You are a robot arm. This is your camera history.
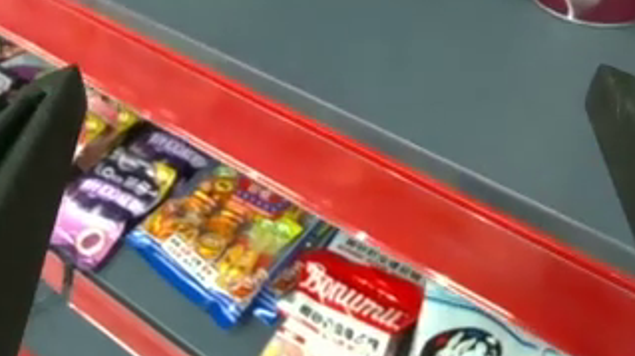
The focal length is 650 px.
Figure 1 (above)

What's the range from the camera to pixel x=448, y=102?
29.4 centimetres
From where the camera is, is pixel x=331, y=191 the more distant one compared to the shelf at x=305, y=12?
no
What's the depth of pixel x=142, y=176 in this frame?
80.2 centimetres
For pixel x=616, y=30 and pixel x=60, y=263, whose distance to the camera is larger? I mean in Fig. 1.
pixel x=60, y=263
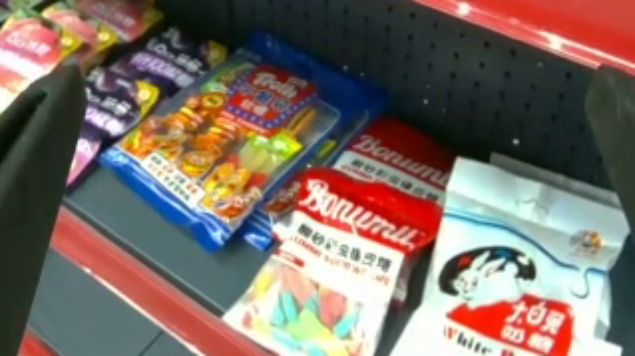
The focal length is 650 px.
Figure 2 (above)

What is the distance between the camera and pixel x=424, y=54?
64.7 centimetres
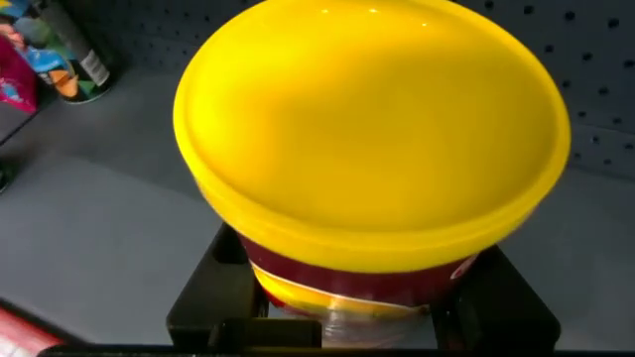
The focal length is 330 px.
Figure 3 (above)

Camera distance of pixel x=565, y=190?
29.6 centimetres
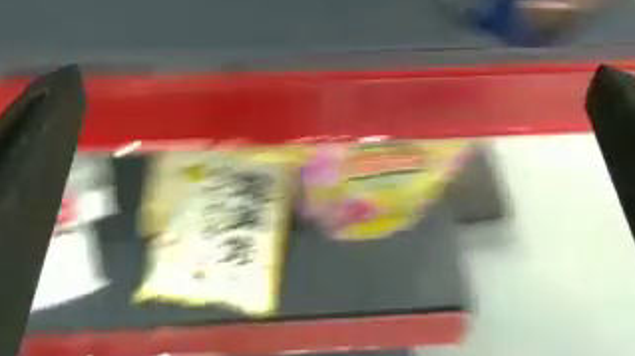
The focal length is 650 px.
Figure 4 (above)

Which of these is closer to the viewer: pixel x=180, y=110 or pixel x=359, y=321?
pixel x=180, y=110
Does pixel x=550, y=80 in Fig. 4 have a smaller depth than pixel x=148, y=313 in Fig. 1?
yes
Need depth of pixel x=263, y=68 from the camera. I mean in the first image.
30.3 centimetres
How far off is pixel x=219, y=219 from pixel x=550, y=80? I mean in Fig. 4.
45.7 centimetres
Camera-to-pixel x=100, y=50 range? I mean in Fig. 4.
29.5 centimetres
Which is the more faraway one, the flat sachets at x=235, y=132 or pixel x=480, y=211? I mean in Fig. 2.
the flat sachets at x=235, y=132
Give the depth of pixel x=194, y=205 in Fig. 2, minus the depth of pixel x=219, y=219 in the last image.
-12.3 centimetres
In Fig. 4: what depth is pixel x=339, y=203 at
67.3 centimetres
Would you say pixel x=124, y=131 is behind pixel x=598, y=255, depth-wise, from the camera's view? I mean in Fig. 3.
yes
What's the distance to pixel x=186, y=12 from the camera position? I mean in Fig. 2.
81.8 centimetres
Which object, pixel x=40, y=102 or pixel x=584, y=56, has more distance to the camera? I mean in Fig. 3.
pixel x=40, y=102
